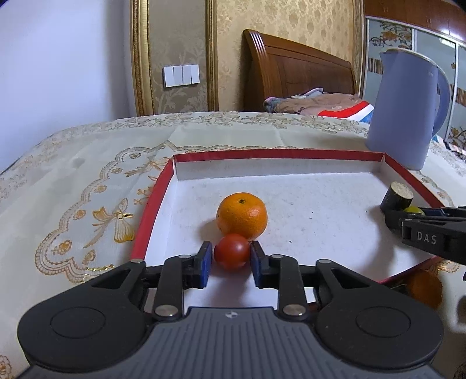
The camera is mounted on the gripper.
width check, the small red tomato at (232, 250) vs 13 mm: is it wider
Yes.
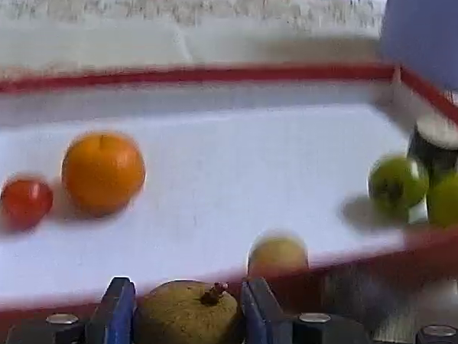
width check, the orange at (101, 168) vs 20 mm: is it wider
Yes.
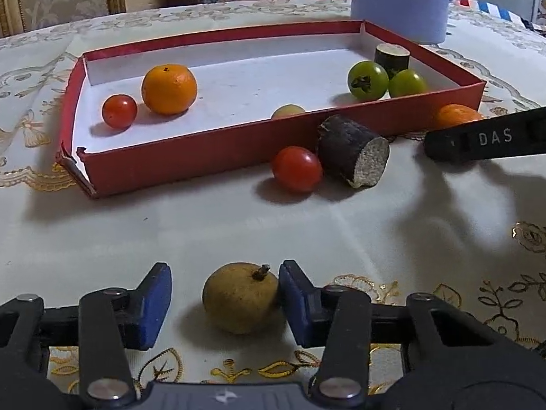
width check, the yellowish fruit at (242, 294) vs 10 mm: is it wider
Yes.
